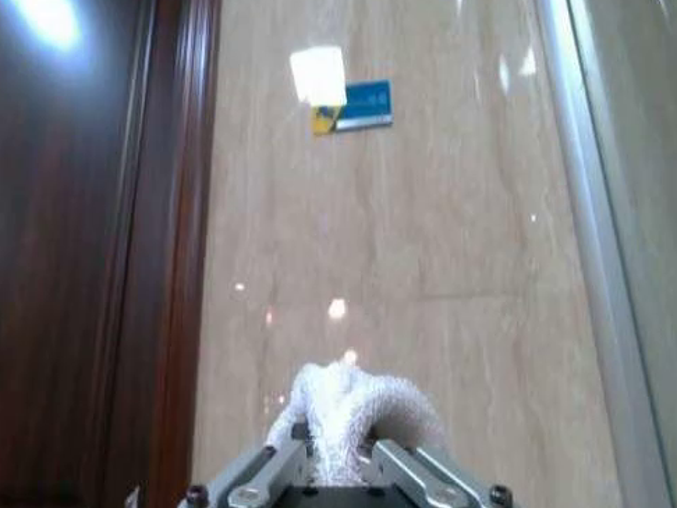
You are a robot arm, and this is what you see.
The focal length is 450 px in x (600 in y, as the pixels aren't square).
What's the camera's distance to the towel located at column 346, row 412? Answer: Roughly 17.4 centimetres.
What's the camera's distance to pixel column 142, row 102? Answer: Roughly 88.7 centimetres.
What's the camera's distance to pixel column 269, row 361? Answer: Roughly 60.6 centimetres.
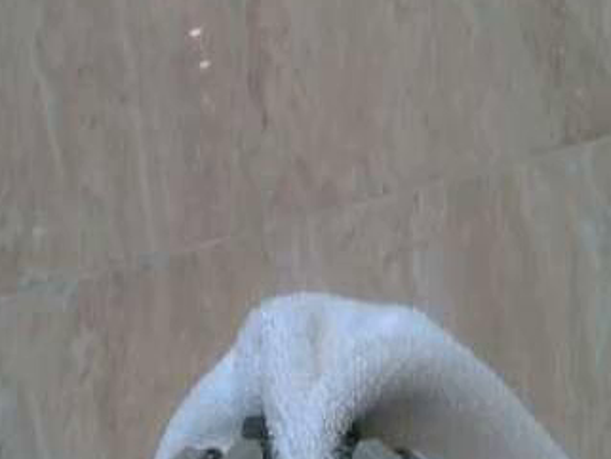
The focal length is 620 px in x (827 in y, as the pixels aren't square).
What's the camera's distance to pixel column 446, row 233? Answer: Roughly 34.7 centimetres.
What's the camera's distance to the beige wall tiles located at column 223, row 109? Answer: Roughly 34.0 centimetres.
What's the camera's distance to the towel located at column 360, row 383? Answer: Roughly 18.3 centimetres.
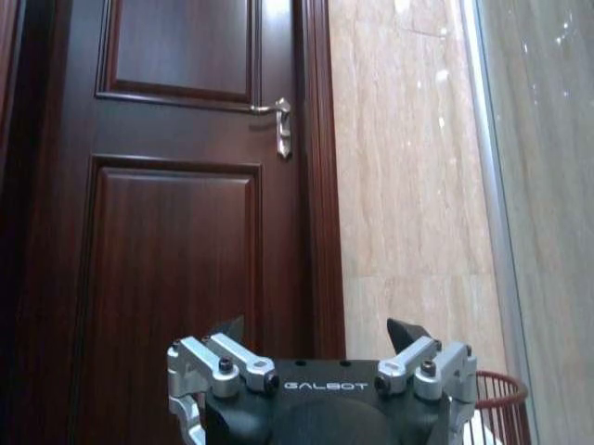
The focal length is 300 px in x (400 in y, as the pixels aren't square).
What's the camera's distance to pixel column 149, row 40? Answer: Roughly 88.0 centimetres.
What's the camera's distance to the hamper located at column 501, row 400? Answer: Roughly 57.6 centimetres.
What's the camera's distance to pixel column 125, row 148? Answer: Roughly 81.4 centimetres.
